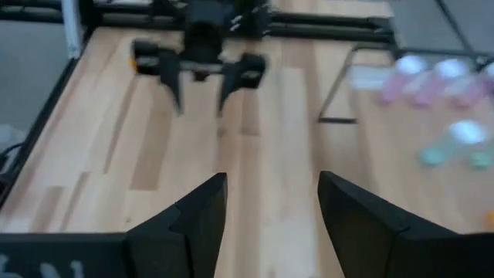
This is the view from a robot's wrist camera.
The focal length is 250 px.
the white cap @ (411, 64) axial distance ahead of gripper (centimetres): 21
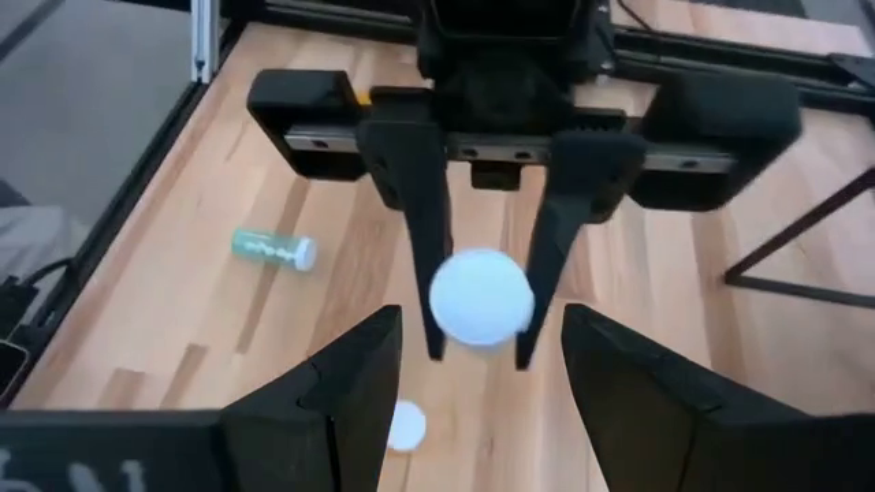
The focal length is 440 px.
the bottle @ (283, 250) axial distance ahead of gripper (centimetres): 23
